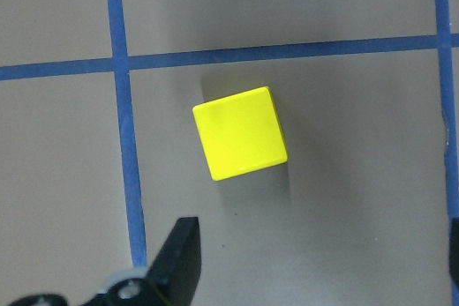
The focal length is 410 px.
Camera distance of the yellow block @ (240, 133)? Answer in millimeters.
It's 248 millimeters away.
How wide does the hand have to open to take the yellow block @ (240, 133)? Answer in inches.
It's about 1.9 inches across.
